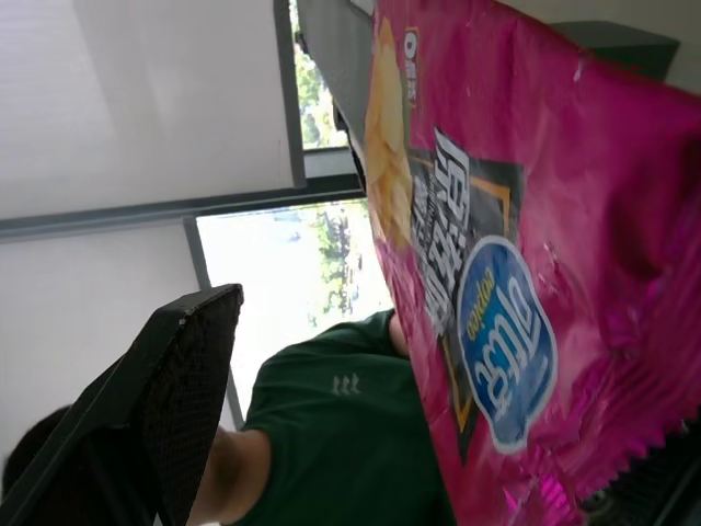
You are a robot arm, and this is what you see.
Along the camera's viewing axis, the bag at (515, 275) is 0.09 m out.
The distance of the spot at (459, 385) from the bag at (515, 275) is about 0.06 m.
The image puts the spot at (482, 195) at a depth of 0.10 m.
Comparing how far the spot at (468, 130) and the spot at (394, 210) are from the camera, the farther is the spot at (394, 210).
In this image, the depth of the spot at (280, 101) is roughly 0.98 m.
